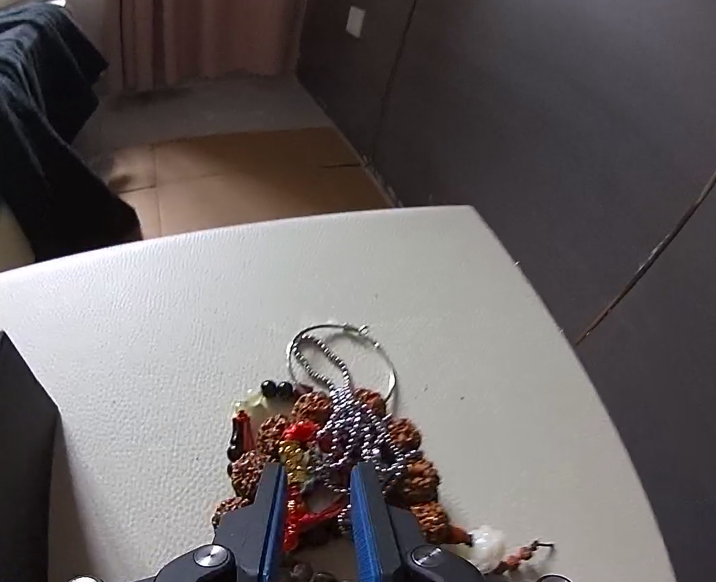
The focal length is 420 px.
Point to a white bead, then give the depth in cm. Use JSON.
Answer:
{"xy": [491, 548], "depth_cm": 12.9}

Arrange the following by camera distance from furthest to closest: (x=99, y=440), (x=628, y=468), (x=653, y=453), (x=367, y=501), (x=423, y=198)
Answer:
(x=423, y=198)
(x=653, y=453)
(x=628, y=468)
(x=99, y=440)
(x=367, y=501)

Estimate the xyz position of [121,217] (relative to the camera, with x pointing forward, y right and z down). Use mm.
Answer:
(736, -459, -163)

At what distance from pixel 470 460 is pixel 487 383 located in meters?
0.043

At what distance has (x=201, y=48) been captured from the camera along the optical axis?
120.8cm

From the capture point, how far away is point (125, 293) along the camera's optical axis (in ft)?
0.623

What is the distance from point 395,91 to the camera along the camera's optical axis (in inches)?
37.36

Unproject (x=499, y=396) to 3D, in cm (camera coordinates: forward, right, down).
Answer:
(19.7, 7.1, 4.9)

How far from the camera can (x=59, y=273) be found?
18.8 centimetres

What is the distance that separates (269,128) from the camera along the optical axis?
1203mm

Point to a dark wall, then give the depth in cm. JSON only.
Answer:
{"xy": [587, 95], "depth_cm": 50.4}

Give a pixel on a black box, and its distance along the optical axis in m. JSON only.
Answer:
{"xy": [18, 438], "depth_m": 0.101}

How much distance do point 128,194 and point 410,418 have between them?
3.156 ft

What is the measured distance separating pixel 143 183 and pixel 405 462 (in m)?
1.019

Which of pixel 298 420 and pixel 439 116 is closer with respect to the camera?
pixel 298 420

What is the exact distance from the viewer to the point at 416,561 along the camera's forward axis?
0.071 m

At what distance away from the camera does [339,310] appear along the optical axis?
0.691ft

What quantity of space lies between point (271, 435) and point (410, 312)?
0.352 feet

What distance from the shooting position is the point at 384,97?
100.4 centimetres

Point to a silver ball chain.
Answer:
(361, 421)

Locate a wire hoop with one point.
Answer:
(392, 363)

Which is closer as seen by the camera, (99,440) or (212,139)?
(99,440)

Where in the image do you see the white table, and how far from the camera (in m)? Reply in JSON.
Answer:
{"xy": [176, 315], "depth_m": 0.188}
